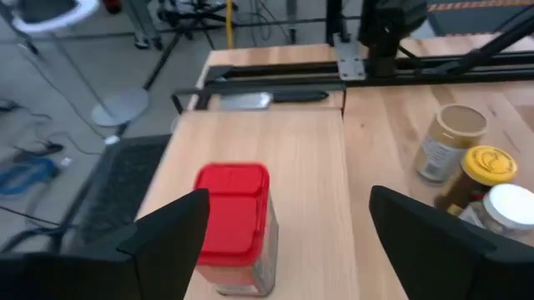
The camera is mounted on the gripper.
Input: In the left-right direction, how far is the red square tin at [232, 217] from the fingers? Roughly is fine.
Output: 3 centimetres left, more or less.
